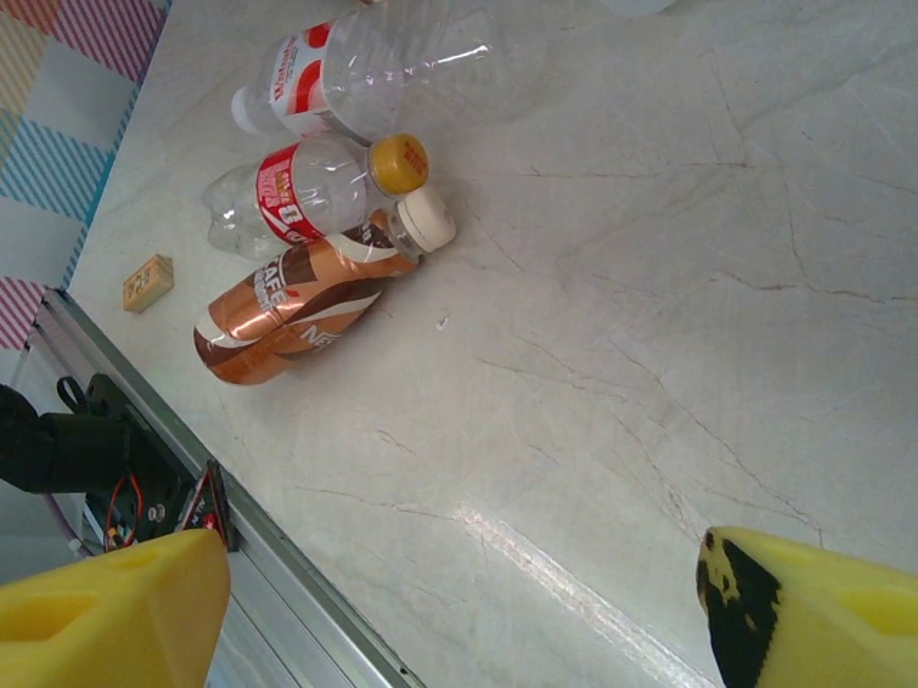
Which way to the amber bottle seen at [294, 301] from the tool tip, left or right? From the hand's current position, the amber bottle seen at [294, 301] is to the left.
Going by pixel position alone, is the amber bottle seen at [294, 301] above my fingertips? Yes.
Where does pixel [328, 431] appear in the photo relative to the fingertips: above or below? Pixel [328, 431] appears above the fingertips in the photo.
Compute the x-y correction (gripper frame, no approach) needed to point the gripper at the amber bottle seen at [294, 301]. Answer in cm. The in-plane displacement from the gripper axis to the amber bottle seen at [294, 301] amounts to 8.8 cm to the left and 4.1 cm down.
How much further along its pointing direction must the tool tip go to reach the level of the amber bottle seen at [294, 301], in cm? Measured along the approach axis, the fingertips are short of the amber bottle seen at [294, 301] by 21.6 cm.
